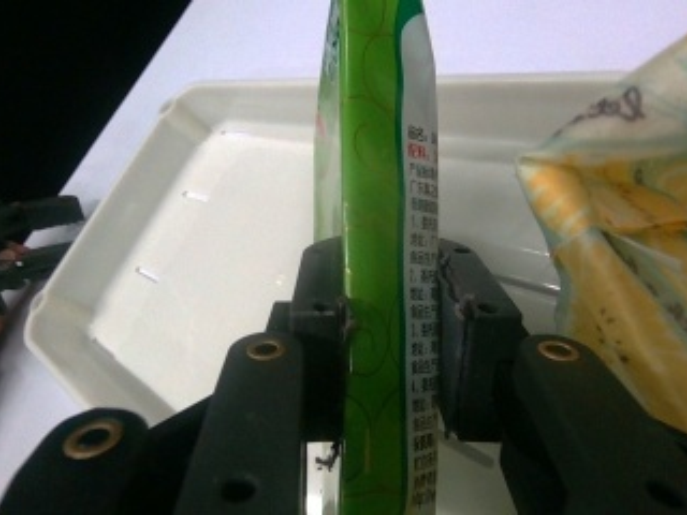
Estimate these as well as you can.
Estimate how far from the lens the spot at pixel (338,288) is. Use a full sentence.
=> Looking through the camera, the spot at pixel (338,288) is about 8.7 cm away.
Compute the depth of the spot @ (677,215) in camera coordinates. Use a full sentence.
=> Seen from the camera, the spot @ (677,215) lies at a depth of 8.8 cm.
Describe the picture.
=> Black gripper jaws hold a green and white packet with printed text over a white tray, with a yellow patterned item on the right.
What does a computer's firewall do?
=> A firewall monitors network traffic and blocks connections that its rules don't allow.
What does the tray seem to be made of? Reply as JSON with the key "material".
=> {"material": "plastic"}
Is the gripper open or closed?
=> The gripper is partly closed, with its jaws around an object.
